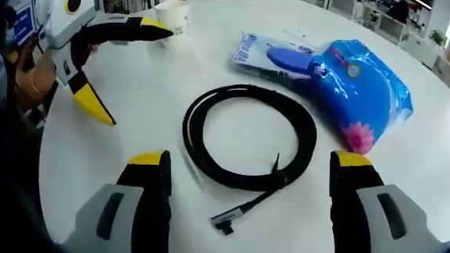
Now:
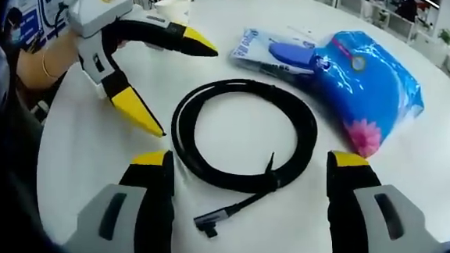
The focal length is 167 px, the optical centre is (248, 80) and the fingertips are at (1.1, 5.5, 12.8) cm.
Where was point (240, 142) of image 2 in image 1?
[245, 144]
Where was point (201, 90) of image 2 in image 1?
[206, 96]
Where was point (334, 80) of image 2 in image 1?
[331, 86]
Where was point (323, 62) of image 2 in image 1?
[321, 69]
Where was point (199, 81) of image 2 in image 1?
[202, 86]
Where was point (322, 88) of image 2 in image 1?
[319, 93]
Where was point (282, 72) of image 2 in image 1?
[281, 77]
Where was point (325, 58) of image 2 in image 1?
[322, 66]
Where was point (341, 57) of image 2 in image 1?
[338, 64]
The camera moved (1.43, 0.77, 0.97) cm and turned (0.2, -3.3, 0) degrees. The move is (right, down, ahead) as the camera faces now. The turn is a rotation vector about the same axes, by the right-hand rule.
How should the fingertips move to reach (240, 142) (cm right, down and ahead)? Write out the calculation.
In image 1: (245, 144)
Lens distortion: small
Without the rotation = (245, 144) rotated by (-0.2, 3.3, 0) degrees = (255, 145)
Parallax in x = 255 − 240 = 15 px
Pixels from centre = 255 − 248 = 7 px
Depth = (focal length × move right − pixels from centre × move ahead) ÷ parallax = (167 × 1.43 − 7 × 0.97) ÷ 15 = (238.81 − 6.79) ÷ 15 = 232.02 ÷ 15 = 15.5 cm
Right of the camera ≈ -0.9 cm
Down from the camera ≈ 6.1 cm
From the fingertips = (right, down, depth) − fingertips = (-0.9, 6.1, 15.5) − (1.1, 5.5, 12.8) = (-2.0, 0.6, 2.7) cm
Between the fingers? no
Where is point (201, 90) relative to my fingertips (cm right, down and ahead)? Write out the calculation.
In image 1: (206, 96)
Lens distortion: small
Without the rotation = (206, 96) rotated by (-0.2, 3.3, 0) degrees = (216, 96)
Parallax in x = 216 − 201 = 15 px
Pixels from centre = 216 − 248 = -32 px
Depth = (focal length × move right − pixels from centre × move ahead) ÷ parallax = (167 × 1.43 − (-32) × 0.97) ÷ 15 = (238.81 − (-31.04)) ÷ 15 = 269.85 ÷ 15 = 18.0 cm
Right of the camera ≈ -5.3 cm
Down from the camera ≈ 1.1 cm
From the fingertips = (right, down, depth) − fingertips = (-5.3, 1.1, 18.0) − (1.1, 5.5, 12.8) = (-6.4, -4.4, 5.2) cm
Between the fingers? no
